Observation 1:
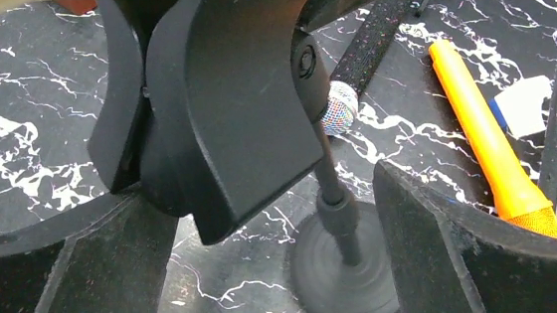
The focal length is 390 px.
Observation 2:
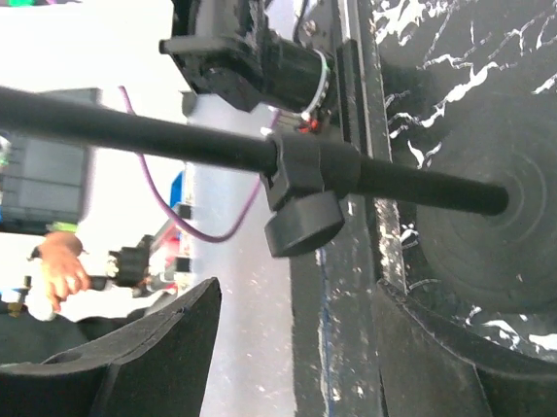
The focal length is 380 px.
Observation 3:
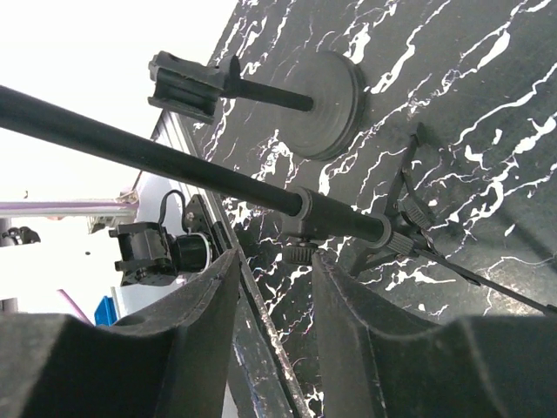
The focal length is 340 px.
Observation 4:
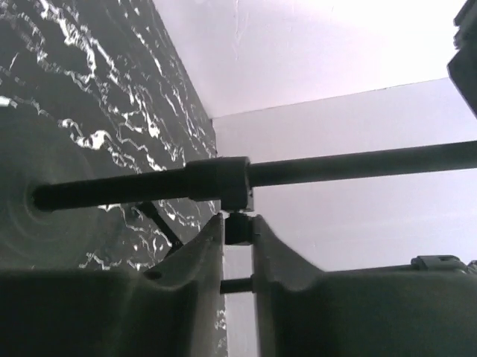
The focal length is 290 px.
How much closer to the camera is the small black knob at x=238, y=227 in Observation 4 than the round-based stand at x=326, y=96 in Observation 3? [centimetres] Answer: 20.6 centimeters.
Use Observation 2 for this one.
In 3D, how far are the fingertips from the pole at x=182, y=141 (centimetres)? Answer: 6.9 centimeters.
